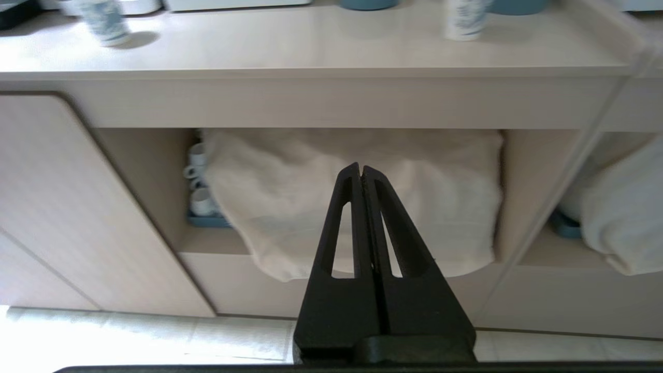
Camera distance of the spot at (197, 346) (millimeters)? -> Close to 1083 mm.
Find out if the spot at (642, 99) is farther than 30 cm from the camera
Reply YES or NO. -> YES
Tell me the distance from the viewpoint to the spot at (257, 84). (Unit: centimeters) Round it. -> The depth is 49 cm.
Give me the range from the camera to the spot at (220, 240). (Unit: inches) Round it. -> It's roughly 34 in from the lens.
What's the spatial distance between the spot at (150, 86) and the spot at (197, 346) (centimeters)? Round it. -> Best guess: 89 cm.
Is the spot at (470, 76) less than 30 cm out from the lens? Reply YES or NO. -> NO
